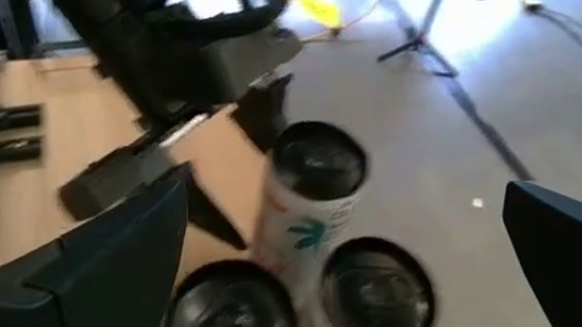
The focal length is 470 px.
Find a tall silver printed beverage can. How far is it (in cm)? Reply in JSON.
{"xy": [319, 159], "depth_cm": 24.8}
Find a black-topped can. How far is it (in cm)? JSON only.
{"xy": [232, 320], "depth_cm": 18.4}
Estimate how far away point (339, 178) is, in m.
0.243
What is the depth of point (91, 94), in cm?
45.6
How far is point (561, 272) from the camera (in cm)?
8.7
